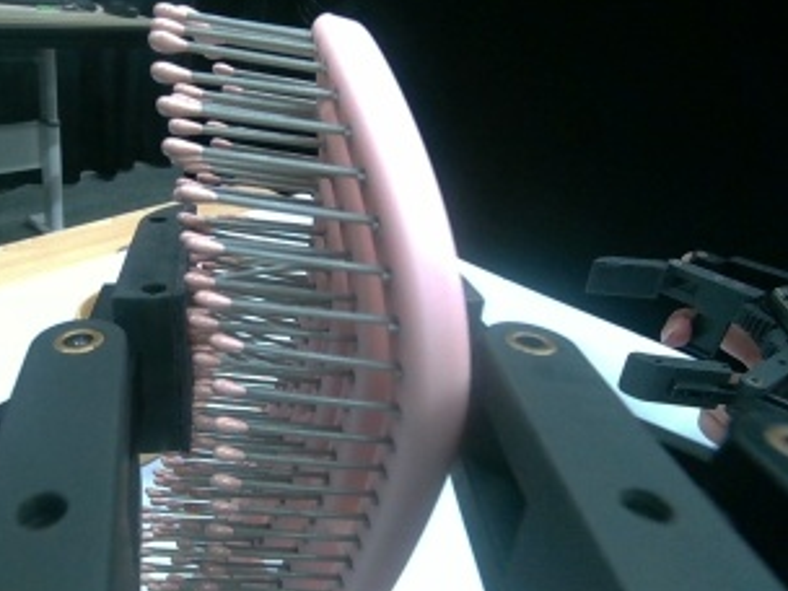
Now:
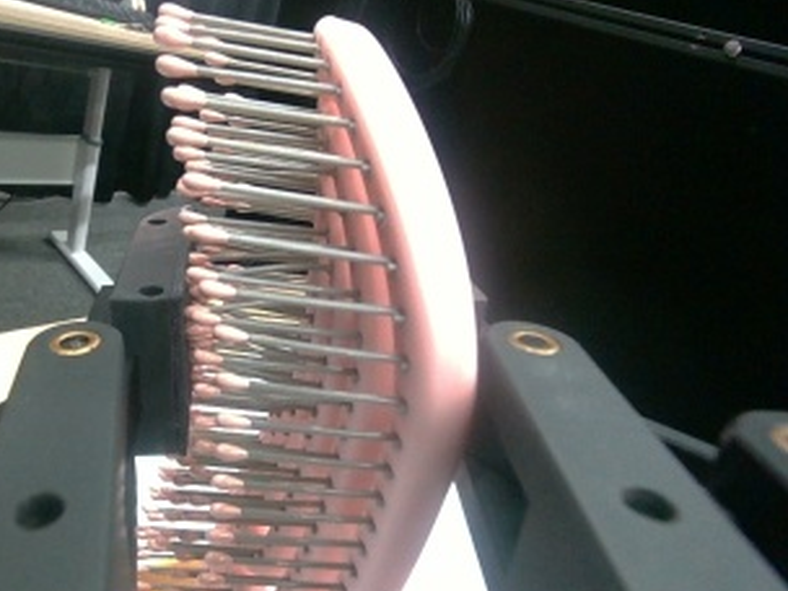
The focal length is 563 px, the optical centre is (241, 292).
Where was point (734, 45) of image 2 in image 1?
out of view
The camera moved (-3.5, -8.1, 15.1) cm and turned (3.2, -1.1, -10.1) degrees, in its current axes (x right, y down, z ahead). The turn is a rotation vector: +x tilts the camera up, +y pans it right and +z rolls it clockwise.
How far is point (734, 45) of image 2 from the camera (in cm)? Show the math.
Same point in image 1: out of view, so can't triangulate
Depth ≈ 82.1 cm
